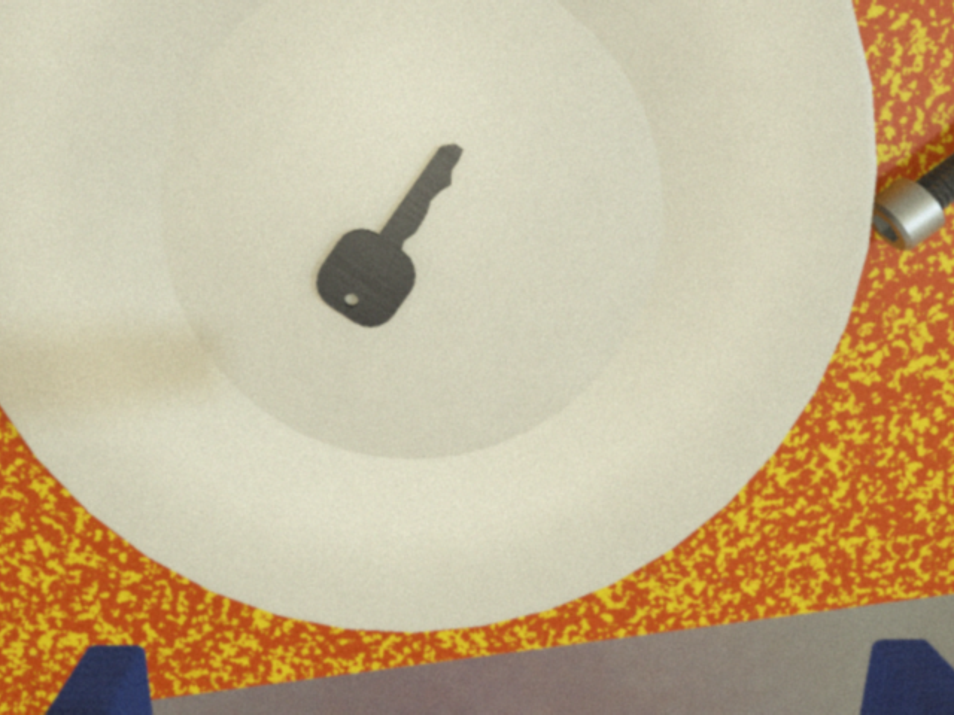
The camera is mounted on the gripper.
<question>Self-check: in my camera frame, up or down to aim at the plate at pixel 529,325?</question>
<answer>up</answer>
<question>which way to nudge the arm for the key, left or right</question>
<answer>left</answer>
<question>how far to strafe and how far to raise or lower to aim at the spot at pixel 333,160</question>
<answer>left by 0.037 m, up by 0.059 m</answer>
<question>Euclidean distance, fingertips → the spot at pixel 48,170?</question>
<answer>0.185 m</answer>
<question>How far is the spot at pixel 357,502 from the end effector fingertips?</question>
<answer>0.160 m</answer>
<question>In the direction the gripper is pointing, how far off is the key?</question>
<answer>0.147 m</answer>
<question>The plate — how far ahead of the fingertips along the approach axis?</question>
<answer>0.153 m</answer>
